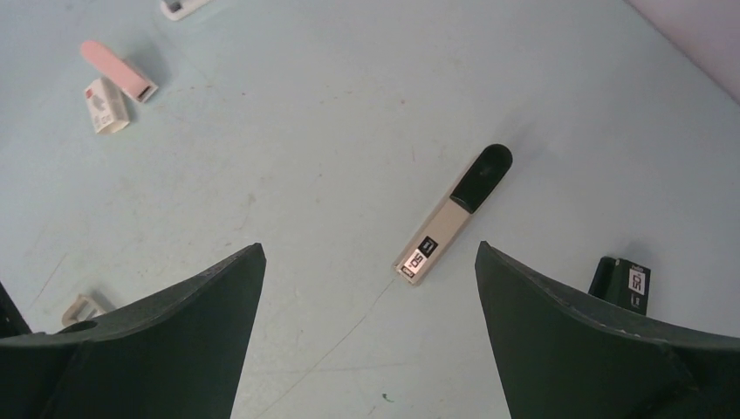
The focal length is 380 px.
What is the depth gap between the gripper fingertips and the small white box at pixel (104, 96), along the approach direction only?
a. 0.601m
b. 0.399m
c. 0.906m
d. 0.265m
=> d.
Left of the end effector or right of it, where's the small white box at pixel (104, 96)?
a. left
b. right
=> a.
